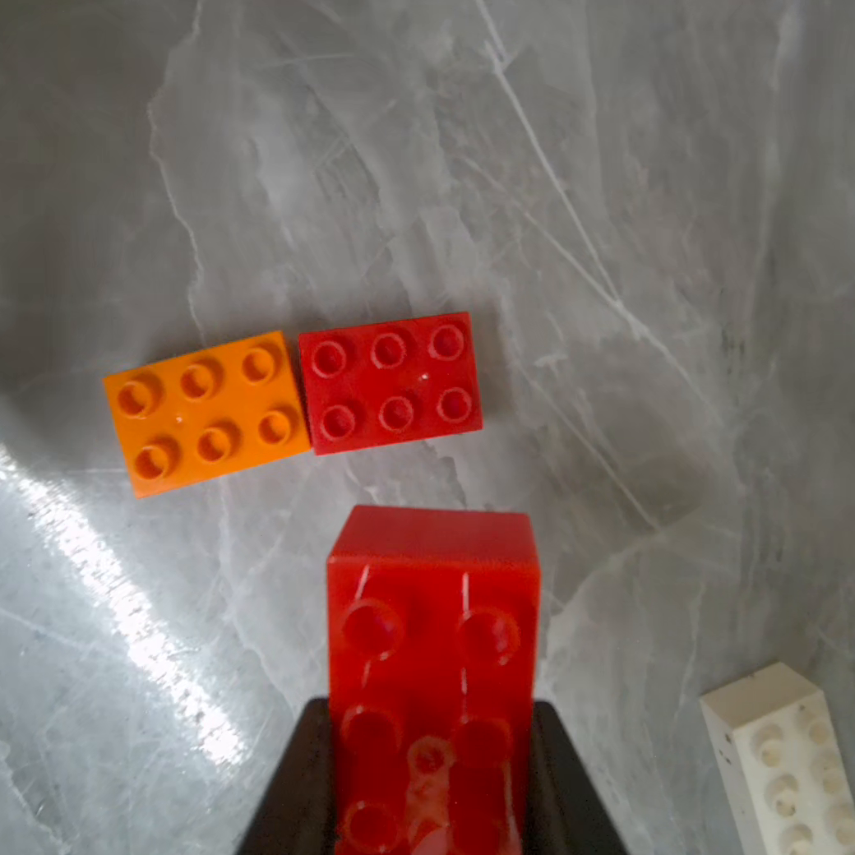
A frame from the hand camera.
At full length, the orange brick measures close to 4.8 cm.
The camera sees the orange brick at a depth of 14.9 cm.
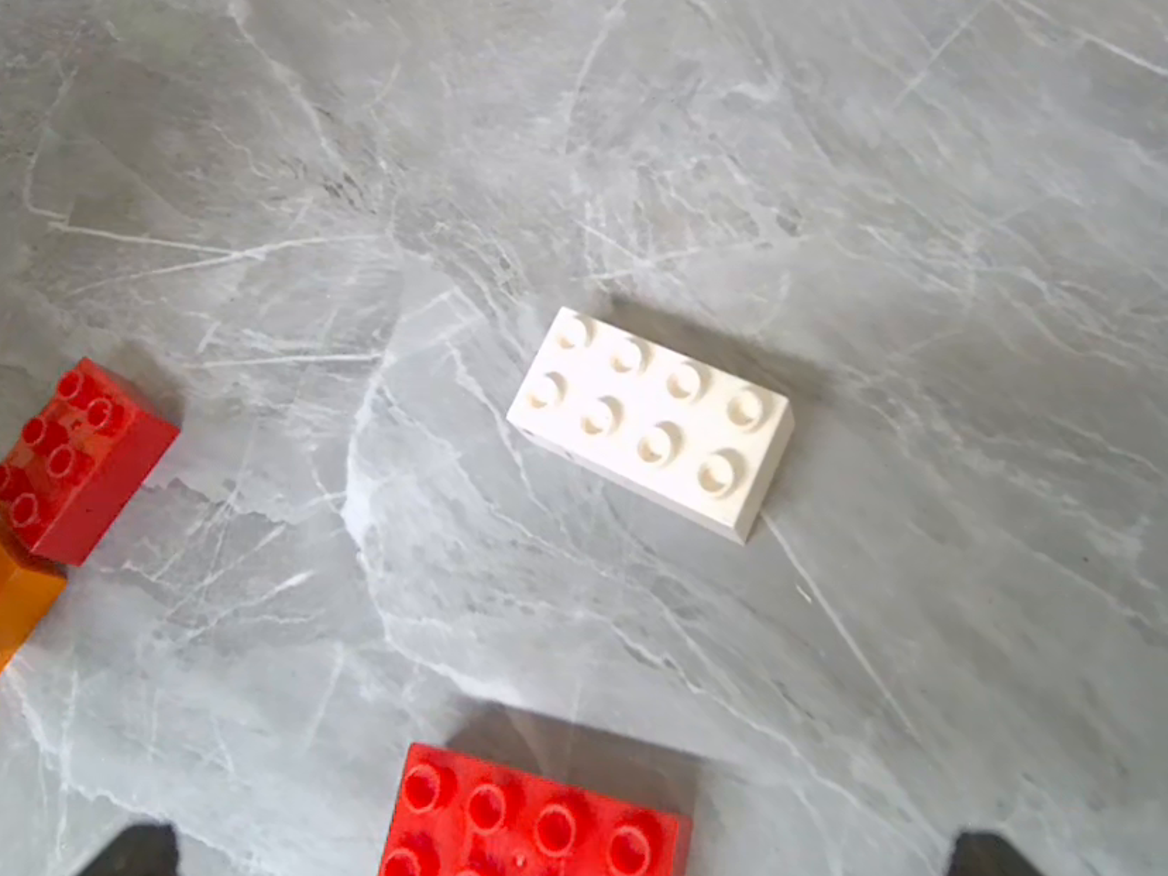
At full length, the white brick measures close to 6.6 cm.
The camera sees the white brick at a depth of 23.4 cm.
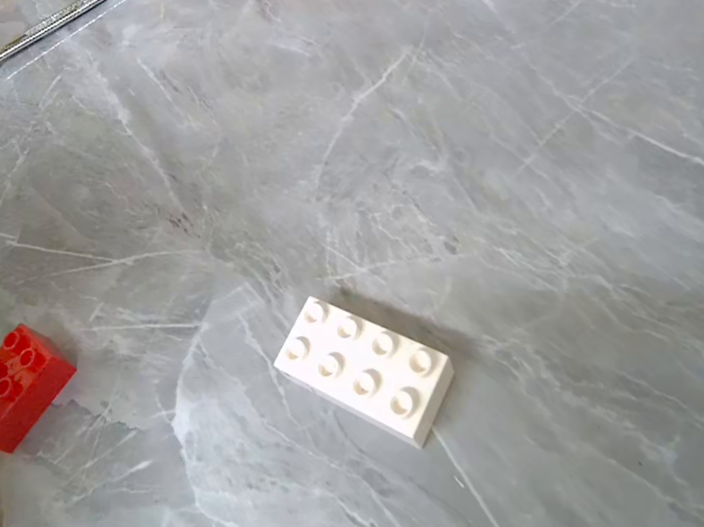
The camera sees the white brick at a depth of 23.3 cm.
